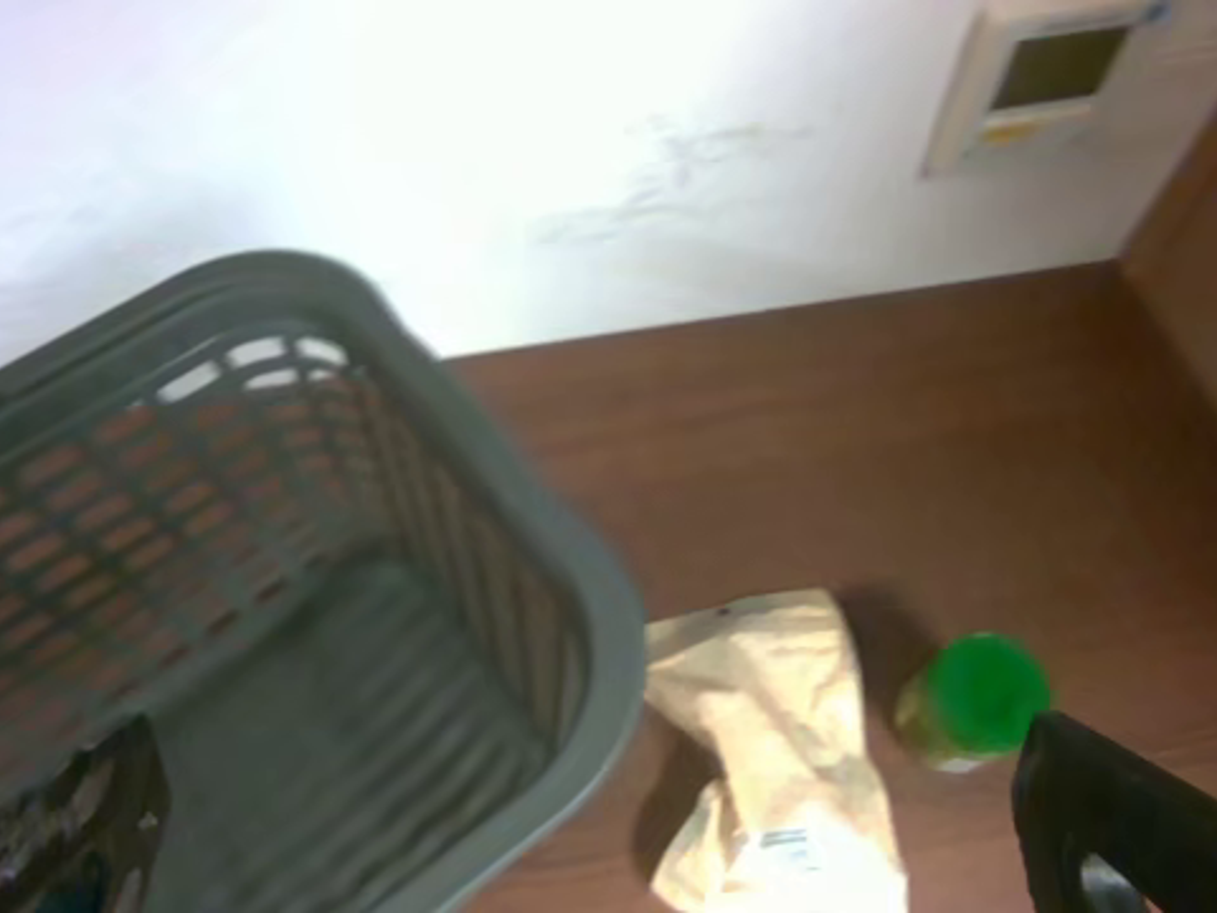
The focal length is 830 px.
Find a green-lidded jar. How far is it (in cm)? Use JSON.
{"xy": [972, 698], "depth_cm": 46.6}
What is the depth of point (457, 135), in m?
0.53
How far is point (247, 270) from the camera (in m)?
0.40
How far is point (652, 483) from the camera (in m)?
0.64
